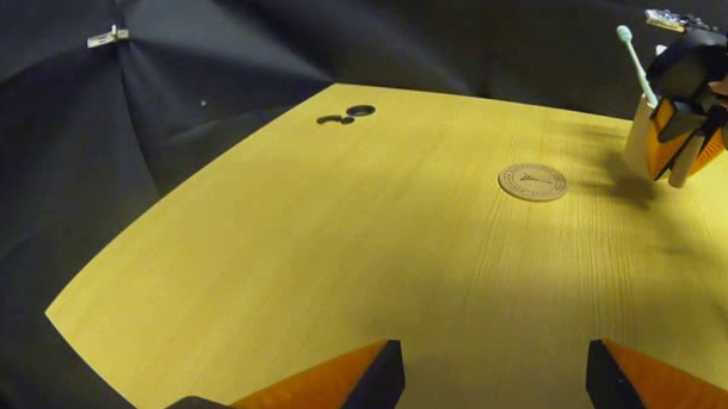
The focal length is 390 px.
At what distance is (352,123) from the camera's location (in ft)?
2.05

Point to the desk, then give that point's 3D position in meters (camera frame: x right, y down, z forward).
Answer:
(406, 267), at (0.037, 0.066, 0.349)

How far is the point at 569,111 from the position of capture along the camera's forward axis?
621mm

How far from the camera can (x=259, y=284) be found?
34.8 centimetres

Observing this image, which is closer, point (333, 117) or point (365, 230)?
point (365, 230)

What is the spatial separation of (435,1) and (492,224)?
45.1 centimetres

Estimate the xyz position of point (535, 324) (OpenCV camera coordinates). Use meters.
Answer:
(0.129, 0.113, 0.270)

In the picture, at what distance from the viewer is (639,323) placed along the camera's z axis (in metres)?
0.24

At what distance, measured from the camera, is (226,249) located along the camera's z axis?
39.3 cm

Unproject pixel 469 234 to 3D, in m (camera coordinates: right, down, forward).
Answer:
(0.106, 0.035, 0.378)

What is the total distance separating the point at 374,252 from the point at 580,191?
26.8 cm

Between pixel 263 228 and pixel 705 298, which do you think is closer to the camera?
pixel 705 298

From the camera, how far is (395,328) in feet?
0.96

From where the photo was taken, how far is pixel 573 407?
202 millimetres

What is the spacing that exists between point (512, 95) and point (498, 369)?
0.58 metres

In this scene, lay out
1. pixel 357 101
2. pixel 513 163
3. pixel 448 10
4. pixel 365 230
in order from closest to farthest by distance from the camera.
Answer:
pixel 365 230, pixel 513 163, pixel 448 10, pixel 357 101

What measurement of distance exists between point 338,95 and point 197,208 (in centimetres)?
39.6

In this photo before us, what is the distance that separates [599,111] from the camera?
590 mm
